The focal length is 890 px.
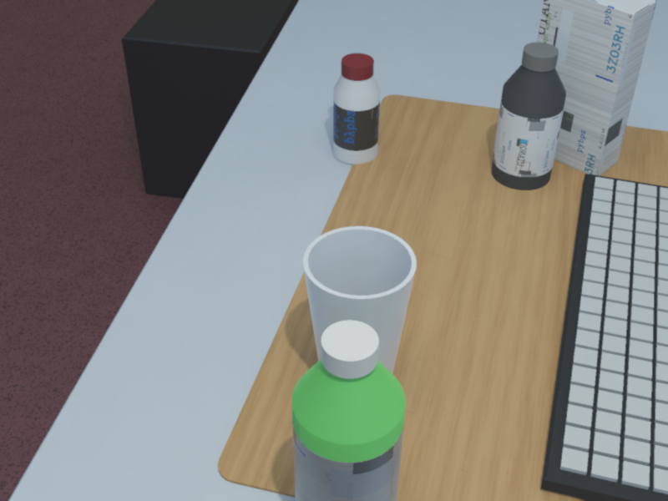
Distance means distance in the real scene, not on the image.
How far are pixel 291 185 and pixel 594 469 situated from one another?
39.6 centimetres

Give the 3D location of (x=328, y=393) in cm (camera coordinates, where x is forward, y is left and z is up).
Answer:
(46.8, 0.3, -7.5)

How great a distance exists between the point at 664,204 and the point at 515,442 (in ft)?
0.991

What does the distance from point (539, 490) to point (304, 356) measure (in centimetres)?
19.4

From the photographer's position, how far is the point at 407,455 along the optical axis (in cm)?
59.3

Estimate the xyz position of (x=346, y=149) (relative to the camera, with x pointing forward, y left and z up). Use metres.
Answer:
(0.855, -0.012, 0.097)

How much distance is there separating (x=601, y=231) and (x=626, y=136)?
0.636ft

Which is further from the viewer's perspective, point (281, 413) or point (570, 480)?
point (281, 413)

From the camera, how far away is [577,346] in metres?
0.651

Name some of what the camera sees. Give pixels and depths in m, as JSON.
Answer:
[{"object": "box", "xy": [595, 73], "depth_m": 0.793}]

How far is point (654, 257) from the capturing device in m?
0.728

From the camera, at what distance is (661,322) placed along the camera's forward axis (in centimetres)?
66.8

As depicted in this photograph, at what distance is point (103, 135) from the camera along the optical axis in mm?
2228

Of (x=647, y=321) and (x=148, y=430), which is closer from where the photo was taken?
(x=148, y=430)

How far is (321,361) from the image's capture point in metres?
0.469

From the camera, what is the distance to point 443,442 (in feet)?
1.973

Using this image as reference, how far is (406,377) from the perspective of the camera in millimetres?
647
